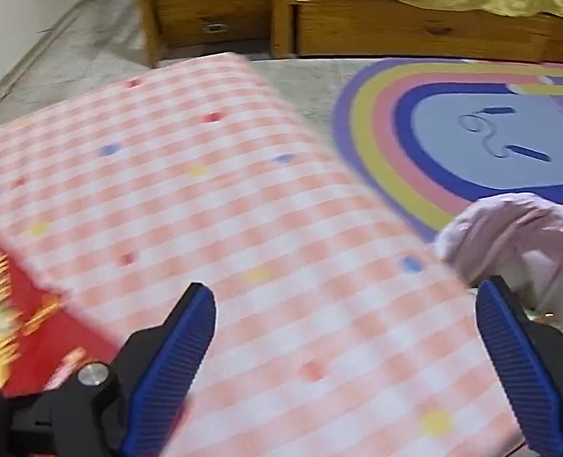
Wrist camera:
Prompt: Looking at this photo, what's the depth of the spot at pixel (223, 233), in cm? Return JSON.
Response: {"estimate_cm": 28.4}

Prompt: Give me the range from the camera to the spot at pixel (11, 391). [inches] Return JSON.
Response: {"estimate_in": 7.0}

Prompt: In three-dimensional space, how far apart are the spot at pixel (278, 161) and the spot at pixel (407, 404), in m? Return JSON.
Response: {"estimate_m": 0.205}

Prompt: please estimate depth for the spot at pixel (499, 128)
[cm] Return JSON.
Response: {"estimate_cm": 103.9}

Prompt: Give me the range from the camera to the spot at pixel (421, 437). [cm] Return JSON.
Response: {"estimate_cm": 18.5}

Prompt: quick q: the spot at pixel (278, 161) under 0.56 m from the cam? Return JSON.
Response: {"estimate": true}

